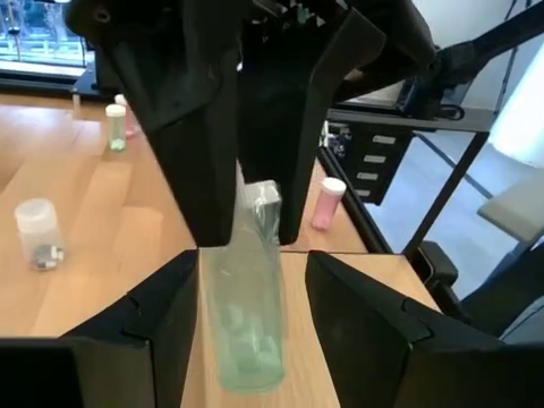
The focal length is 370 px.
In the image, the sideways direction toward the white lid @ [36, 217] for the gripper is left.
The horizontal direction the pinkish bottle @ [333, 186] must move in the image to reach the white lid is left.
